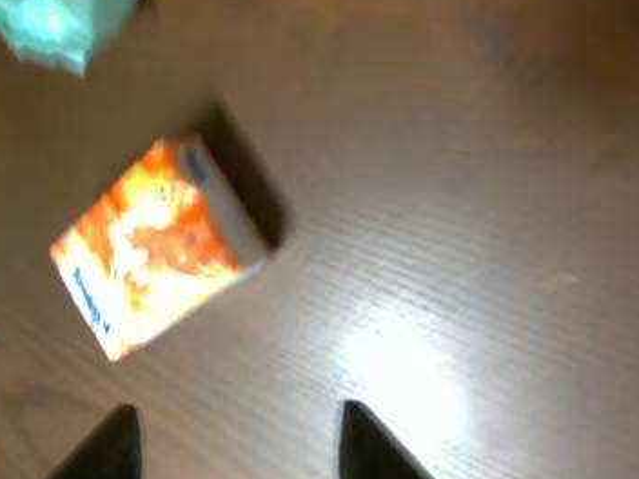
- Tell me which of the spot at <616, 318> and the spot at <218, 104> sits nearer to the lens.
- Going with the spot at <616, 318>.
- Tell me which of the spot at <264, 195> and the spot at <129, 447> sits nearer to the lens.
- Going with the spot at <129, 447>.
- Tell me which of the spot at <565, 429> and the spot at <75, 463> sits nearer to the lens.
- Going with the spot at <75, 463>.
